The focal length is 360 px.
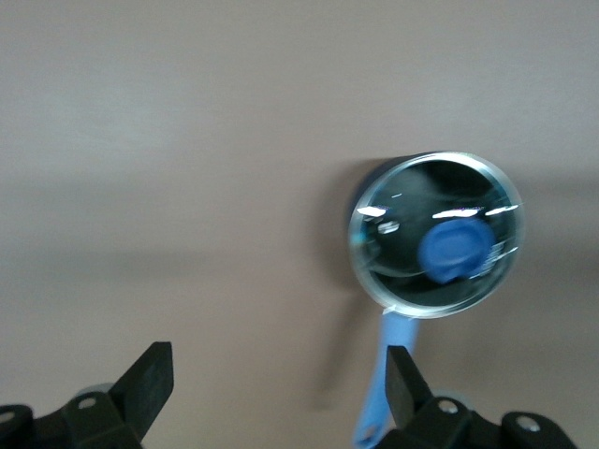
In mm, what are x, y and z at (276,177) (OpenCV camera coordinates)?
(-31, -62, 437)

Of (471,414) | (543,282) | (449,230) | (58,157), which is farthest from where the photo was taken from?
(543,282)

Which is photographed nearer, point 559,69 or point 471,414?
point 471,414

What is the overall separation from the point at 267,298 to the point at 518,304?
0.331 meters

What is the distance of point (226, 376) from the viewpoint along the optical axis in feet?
1.617

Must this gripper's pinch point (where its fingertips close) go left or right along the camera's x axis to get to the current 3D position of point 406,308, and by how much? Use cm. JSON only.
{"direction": "right", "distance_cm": 12.1}

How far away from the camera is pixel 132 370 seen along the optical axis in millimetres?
124

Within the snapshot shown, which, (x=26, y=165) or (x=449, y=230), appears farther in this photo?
(x=26, y=165)

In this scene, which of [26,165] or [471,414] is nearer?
[471,414]

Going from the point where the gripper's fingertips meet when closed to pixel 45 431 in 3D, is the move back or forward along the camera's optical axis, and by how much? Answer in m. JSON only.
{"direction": "back", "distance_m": 0.065}

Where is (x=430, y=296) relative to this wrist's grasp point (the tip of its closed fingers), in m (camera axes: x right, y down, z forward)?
(0.154, 0.014, 0.243)

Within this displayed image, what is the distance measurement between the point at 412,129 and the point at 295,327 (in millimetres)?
289

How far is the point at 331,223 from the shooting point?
450 millimetres

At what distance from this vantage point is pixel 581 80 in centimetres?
41.9

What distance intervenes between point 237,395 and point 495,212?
40.5 cm

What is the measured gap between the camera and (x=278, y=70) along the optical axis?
0.412m

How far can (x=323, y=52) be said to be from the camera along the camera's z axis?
0.409 meters

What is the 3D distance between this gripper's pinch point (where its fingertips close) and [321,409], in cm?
39.3

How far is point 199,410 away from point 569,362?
1.692 ft

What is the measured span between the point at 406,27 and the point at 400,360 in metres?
0.394

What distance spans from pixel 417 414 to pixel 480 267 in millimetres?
339

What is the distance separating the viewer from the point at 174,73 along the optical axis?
16.19 inches

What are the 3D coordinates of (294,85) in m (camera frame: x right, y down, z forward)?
(-0.009, -0.164, 0.416)

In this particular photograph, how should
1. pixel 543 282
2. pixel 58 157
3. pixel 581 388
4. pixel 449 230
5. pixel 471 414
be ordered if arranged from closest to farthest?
1. pixel 471 414
2. pixel 449 230
3. pixel 58 157
4. pixel 543 282
5. pixel 581 388

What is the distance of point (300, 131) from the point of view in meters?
0.426

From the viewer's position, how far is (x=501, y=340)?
48.6cm

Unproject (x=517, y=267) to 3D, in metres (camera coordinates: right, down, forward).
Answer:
(0.277, 0.051, 0.465)
